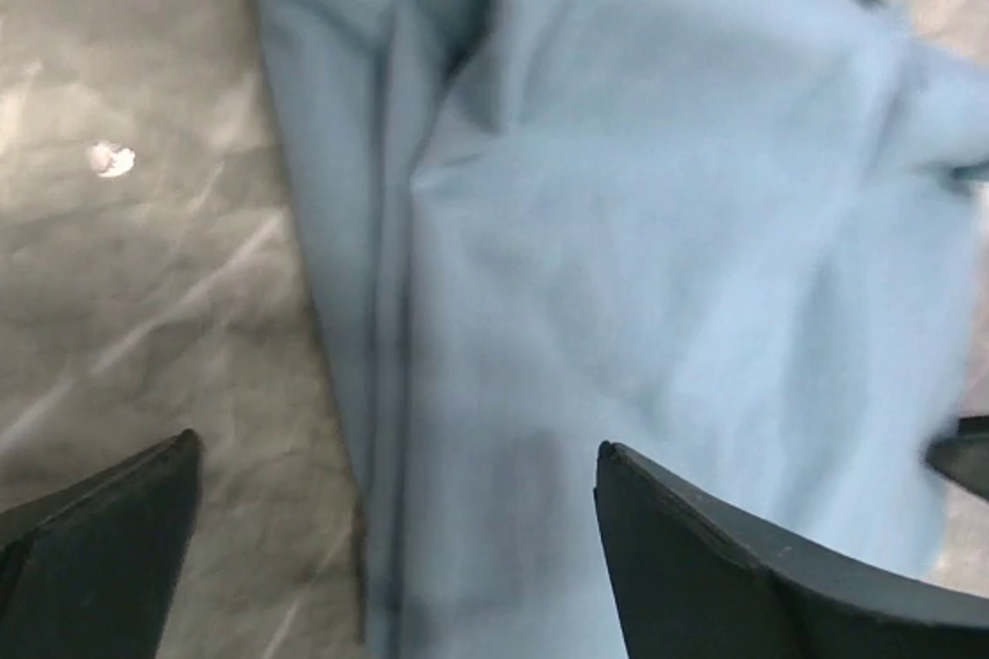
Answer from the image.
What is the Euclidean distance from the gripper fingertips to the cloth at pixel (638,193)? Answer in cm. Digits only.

9.4

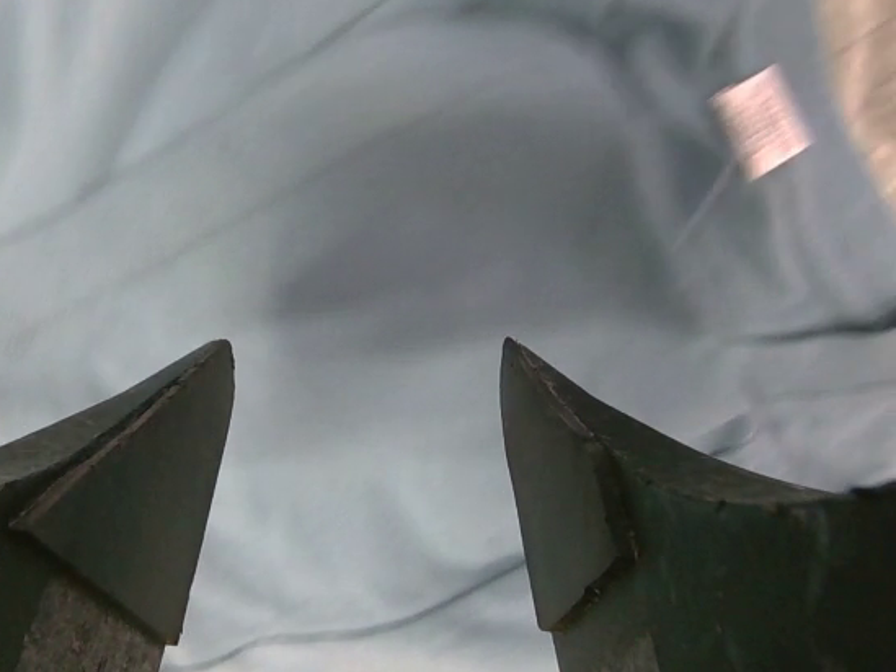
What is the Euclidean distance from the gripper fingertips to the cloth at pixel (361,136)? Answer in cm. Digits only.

6.2

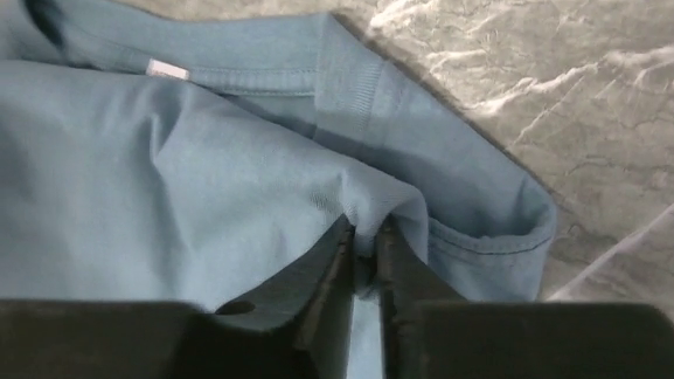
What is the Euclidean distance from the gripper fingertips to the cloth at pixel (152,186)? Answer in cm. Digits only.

9.8

